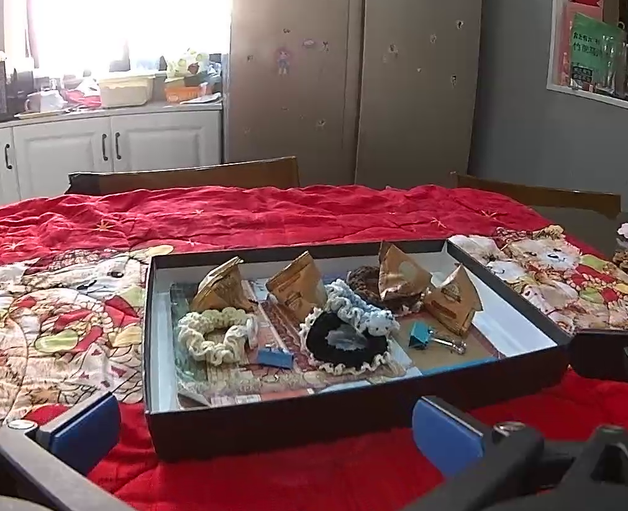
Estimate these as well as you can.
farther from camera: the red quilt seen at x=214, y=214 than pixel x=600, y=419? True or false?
true

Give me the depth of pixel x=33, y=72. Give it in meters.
About 1.790 meters from the camera.

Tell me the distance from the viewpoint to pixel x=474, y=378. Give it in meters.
Depth: 0.293 meters.

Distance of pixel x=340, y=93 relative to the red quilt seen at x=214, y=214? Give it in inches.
Approximately 41.3 inches.

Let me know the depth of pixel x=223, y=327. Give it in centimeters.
About 37.0 centimeters from the camera.

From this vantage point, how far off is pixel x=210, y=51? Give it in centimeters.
198.2 centimeters.

